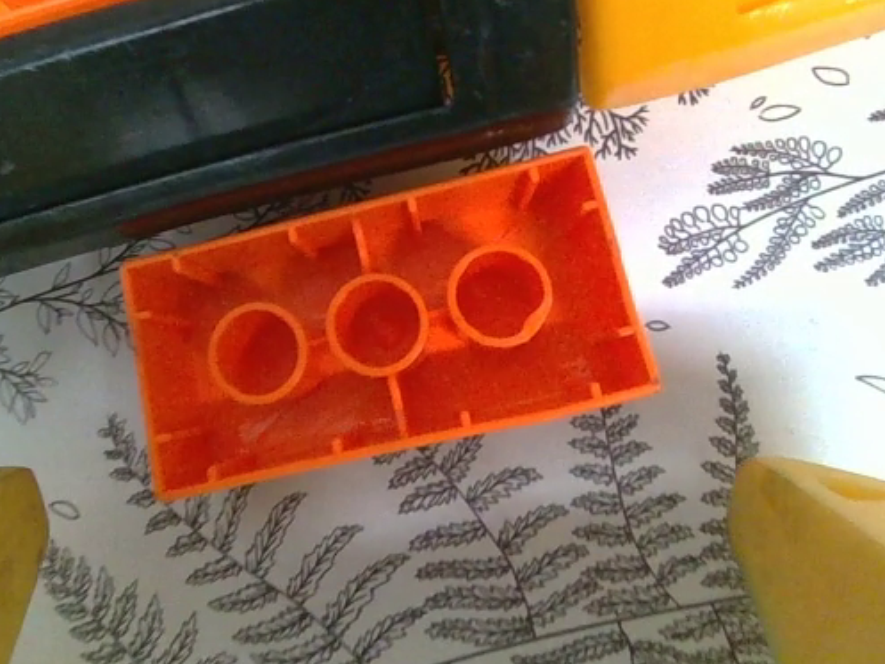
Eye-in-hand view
Input: Give the depth of the red-orange lego at pixel (x=462, y=307) relative to the camera. Answer in mm. Roughly is fine.
Output: 96
Input: Need to know how long the red-orange lego at pixel (x=462, y=307) is before moving on. Answer in mm. Roughly is fine.
Output: 62
Input: Can you estimate how wide the red-orange lego at pixel (x=462, y=307) actually is, in mm? Roughly is fine.
Output: 31
